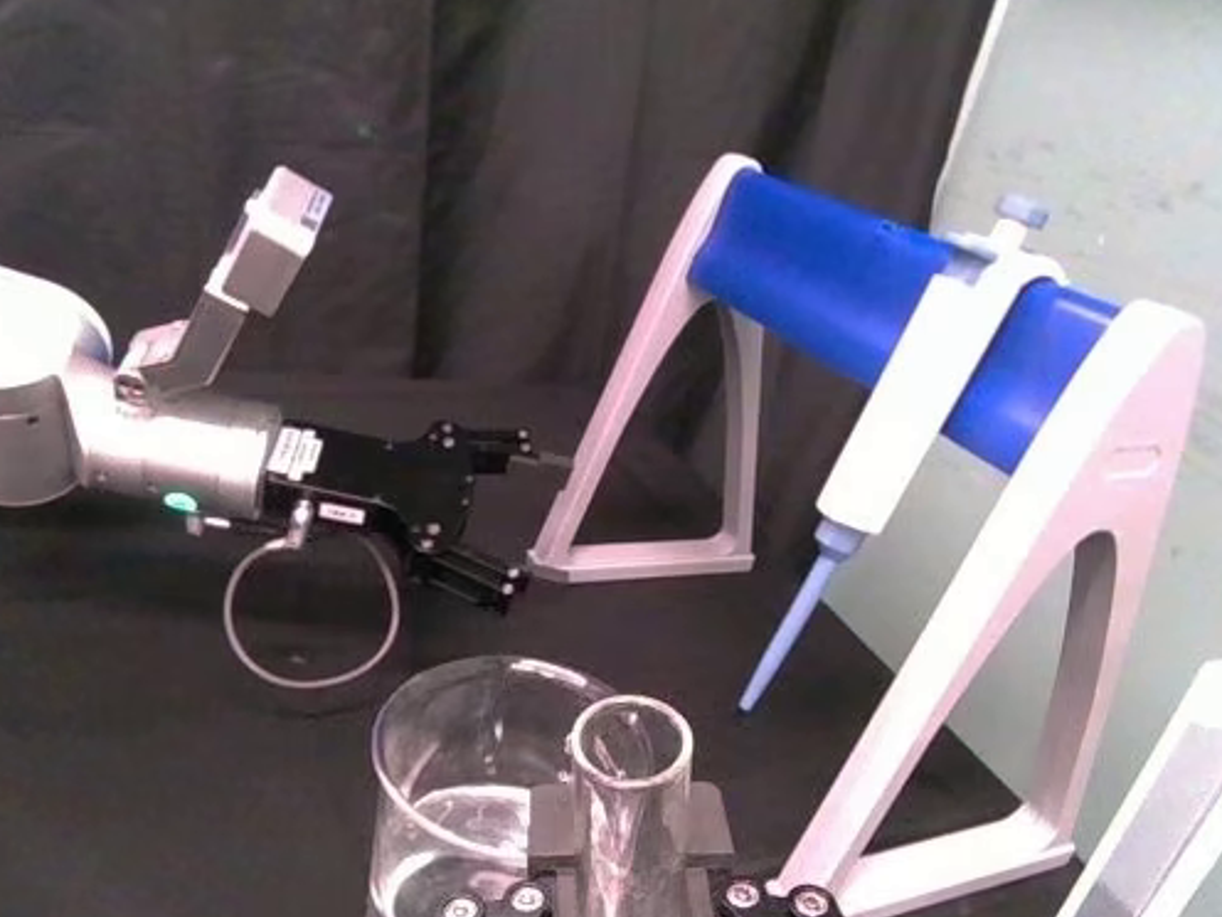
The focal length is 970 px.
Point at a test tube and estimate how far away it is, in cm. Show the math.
Position in the image: (629, 740)
Opposite edges: (580, 854), (683, 854)
Size in the image = 683 - 580 = 103 px
Actual size: about 1.5 cm
Depth = focal length * actual size / size in the image = 970 * 1.5 / 103 = 14.1 cm
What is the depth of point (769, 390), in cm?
102.4
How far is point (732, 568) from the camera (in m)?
0.697
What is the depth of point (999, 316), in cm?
36.3
